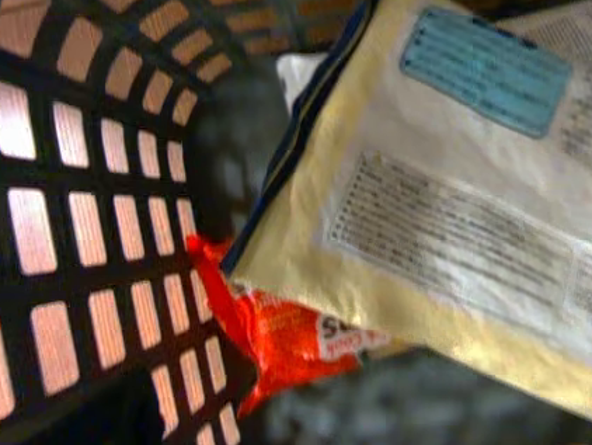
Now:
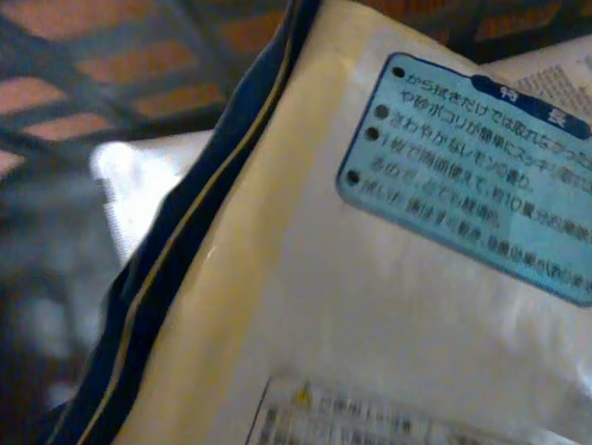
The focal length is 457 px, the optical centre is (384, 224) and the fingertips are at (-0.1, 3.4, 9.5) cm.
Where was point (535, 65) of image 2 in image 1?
[556, 15]
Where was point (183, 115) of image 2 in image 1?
[329, 40]
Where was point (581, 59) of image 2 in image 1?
[585, 12]
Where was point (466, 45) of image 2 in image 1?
[511, 4]
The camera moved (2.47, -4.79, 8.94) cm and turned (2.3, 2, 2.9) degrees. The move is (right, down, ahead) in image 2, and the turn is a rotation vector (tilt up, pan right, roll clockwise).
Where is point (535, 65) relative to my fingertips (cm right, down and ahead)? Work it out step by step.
Same point in image 1: (556, 15)
Lens distortion: small
Corrected for the turn = (556, 15) rotated by (-2.3, -2, -2.9) degrees = (525, 31)
Disparity in y = 31 - 65 = -34 px
Pixels from centre = 31 - 224 = -193 px
Depth = (focal length · move down - pixels from centre · move ahead) / disparity = (457 · (-4.79) - (-193) · 8.94) / (-34) = (-2189.03 - (-1725.42)) / (-34) = -463.61 / (-34) = 13.6 cm
Right of the camera = (x - centre x) · depth / focal length = (535 - 384) · 13.6 / 457 = 4.5 cm
Down from the camera = (y - centre y) · depth / focal length = (65 - 224) · 13.6 / 457 = -4.7 cm
From the fingertips = (right, down, depth) - fingertips = (4.5, -4.7, 13.6) - (-0.1, 3.4, 9.5) = (4.6, -8.1, 4.1) cm
Between the fingers? no
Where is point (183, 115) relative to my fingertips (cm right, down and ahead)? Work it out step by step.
Same point in image 1: (329, 40)
Lens distortion: small
Corrected for the turn = (329, 40) rotated by (-2.3, -2, -2.9) degrees = (305, 63)
Disparity in x = 305 - 183 = 122 px
Pixels from centre = 305 - 384 = -79 px
Depth = (focal length · move right - pixels from centre · move ahead) / disparity = (457 · 2.47 - (-79) · 8.94) / 122 = (1128.79 - (-706.26)) / 122 = 1835.05 / 122 = 15.0 cm
Right of the camera = (x - centre x) · depth / focal length = (183 - 384) · 15.0 / 457 = -6.6 cm
Down from the camera = (y - centre y) · depth / focal length = (115 - 224) · 15.0 / 457 = -3.6 cm
From the fingertips = (right, down, depth) - fingertips = (-6.6, -3.6, 15.0) - (-0.1, 3.4, 9.5) = (-6.5, -7.0, 5.5) cm
Between the fingers? no
